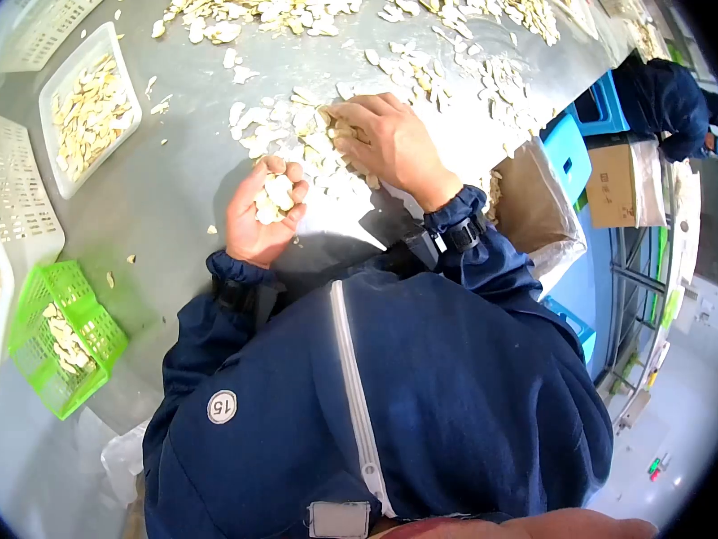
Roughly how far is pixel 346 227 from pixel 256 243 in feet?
0.41

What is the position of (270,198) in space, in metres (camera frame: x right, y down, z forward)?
(-0.099, -0.079, 0.293)

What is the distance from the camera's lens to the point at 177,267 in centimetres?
33.9

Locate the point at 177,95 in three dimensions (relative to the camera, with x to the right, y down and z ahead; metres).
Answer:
(-0.247, -0.242, 0.263)

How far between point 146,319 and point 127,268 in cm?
8.9

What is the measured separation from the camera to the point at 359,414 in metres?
0.16

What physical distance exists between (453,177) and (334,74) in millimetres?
214

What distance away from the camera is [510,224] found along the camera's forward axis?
81.6 centimetres

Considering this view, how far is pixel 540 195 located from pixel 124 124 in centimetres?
90.2

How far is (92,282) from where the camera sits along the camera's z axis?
29.4cm

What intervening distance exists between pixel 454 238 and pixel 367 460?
0.807 feet

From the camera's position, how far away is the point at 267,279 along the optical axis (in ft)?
1.09

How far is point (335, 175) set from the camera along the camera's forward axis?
349 mm

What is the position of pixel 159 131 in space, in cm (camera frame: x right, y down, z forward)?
(-27.2, -19.1, 27.2)

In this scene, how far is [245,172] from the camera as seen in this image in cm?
32.4

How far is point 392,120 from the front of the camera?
26.7 cm

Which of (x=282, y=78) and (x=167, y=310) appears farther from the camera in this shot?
(x=167, y=310)

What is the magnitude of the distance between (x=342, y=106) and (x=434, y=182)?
140 mm

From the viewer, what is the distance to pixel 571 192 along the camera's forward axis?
72.5 centimetres
